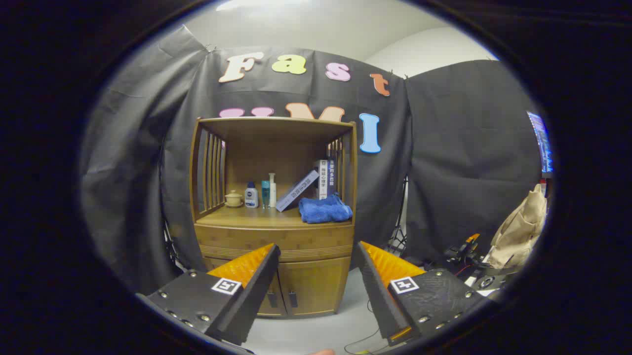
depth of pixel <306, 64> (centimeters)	77
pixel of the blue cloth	<325, 209>
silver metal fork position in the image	no silver metal fork in view
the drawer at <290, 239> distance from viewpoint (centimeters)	49
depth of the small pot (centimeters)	68
